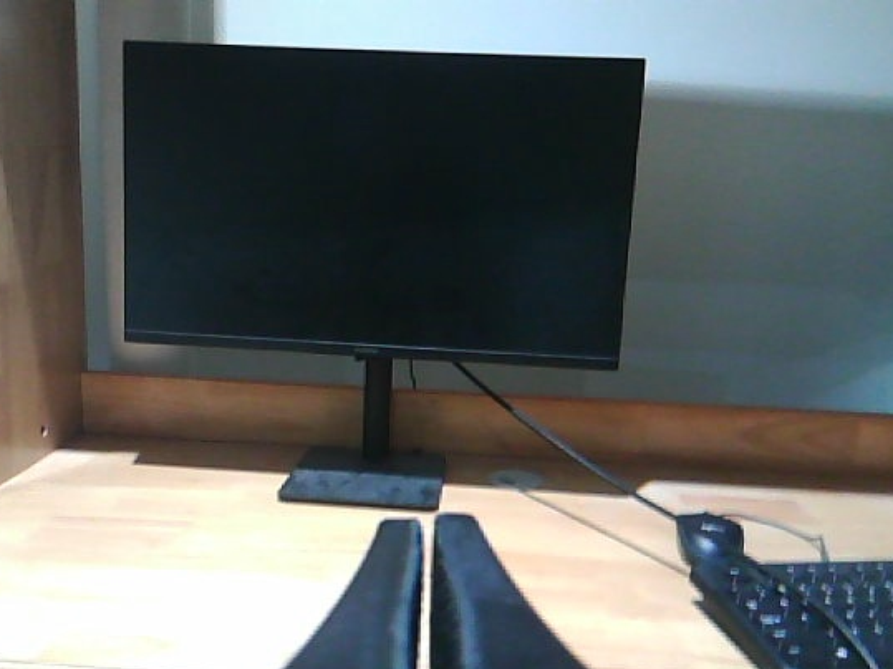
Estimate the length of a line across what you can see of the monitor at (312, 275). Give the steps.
True span ≈ 54.8 cm
Edge pixels: (125, 269), (624, 286)
Span in the image = √((624 − 125)² + (286 − 269)²) = 499 px
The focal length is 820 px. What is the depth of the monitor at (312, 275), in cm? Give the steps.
Distance = focal length × true span / span in the image = 820 × 54.8 / 499 = 90.1 cm
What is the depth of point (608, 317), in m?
0.90
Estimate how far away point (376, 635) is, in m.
0.08
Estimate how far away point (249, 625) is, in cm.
63.0
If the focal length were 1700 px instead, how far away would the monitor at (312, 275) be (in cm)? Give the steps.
Distance = focal length × true span / span in the image = 1700 × 54.8 / 499 = 186.7 cm
